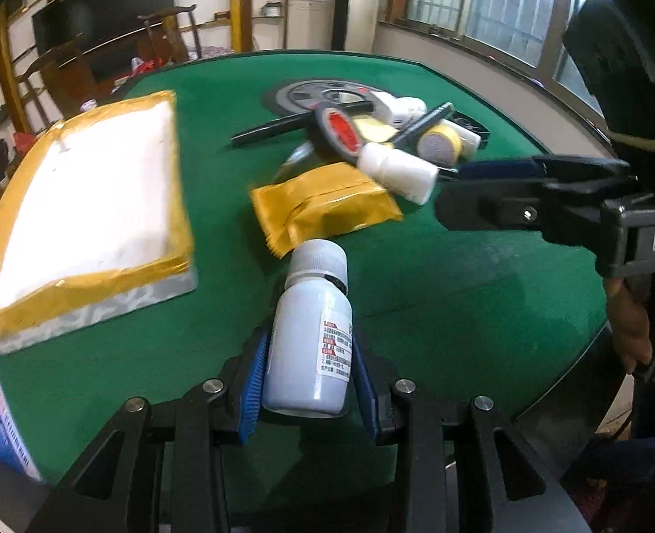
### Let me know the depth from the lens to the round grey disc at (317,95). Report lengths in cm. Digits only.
34.3

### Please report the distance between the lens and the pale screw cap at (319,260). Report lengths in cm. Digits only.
12.3

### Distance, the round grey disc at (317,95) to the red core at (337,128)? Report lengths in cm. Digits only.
20.5

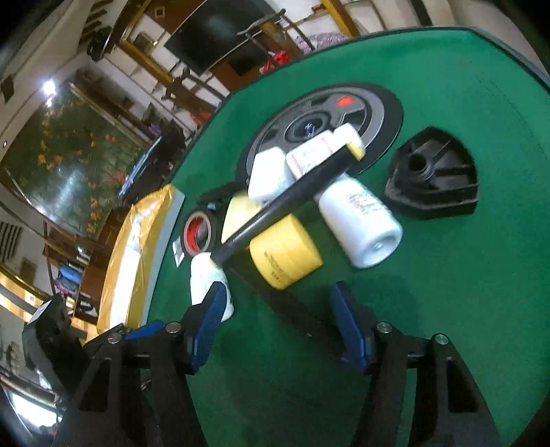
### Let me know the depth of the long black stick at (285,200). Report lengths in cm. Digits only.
13.1

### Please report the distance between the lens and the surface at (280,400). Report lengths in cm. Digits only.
10.5

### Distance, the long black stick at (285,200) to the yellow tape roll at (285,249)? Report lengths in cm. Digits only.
3.2

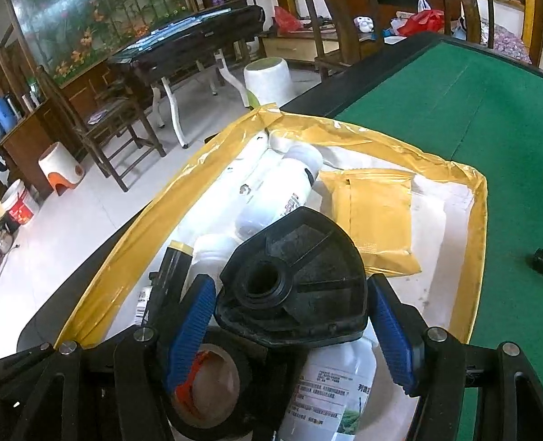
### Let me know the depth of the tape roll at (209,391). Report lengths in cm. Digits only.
11.9

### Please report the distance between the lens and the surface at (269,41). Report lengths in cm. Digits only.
212.1

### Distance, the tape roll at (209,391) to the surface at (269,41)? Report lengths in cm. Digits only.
261.9

